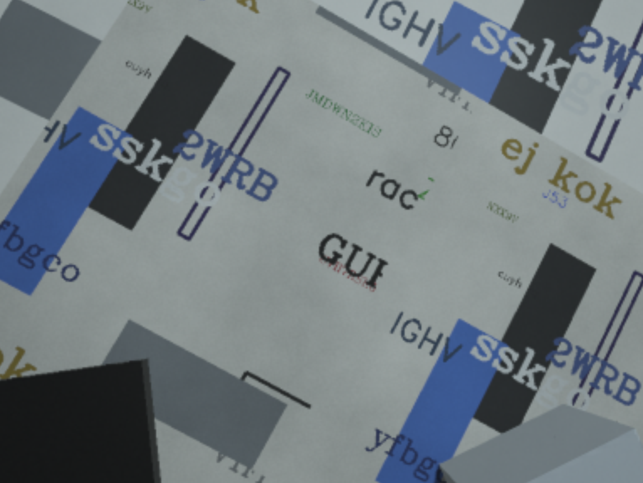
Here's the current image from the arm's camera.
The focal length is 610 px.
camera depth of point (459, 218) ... 23.7cm.
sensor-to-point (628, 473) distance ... 17.4cm.
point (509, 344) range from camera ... 23.1cm.
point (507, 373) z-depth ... 23.0cm.
